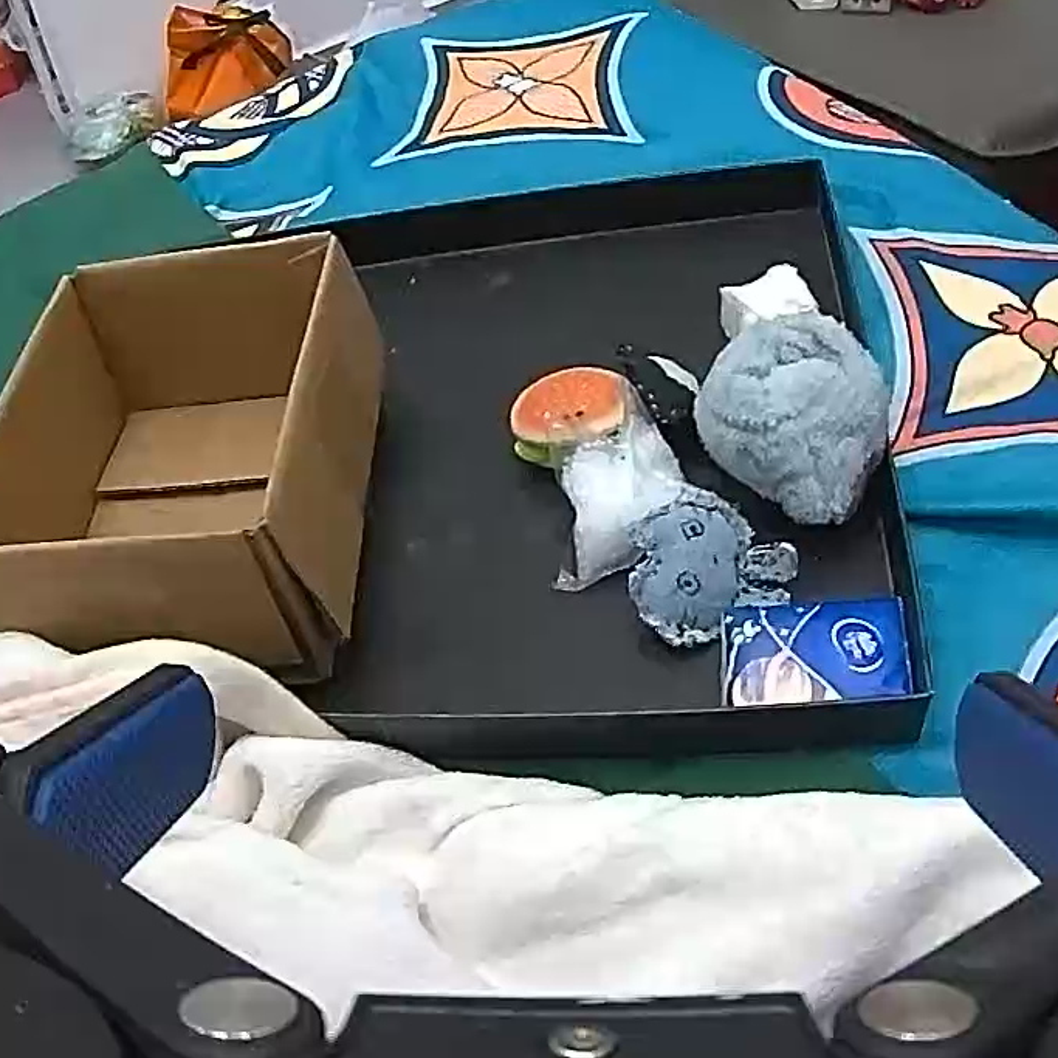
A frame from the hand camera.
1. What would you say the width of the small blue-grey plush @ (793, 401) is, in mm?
79 millimeters
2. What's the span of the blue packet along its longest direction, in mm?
71 millimeters
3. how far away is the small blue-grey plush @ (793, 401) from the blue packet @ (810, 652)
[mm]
103 millimeters
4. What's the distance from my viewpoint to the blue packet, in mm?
428 millimeters
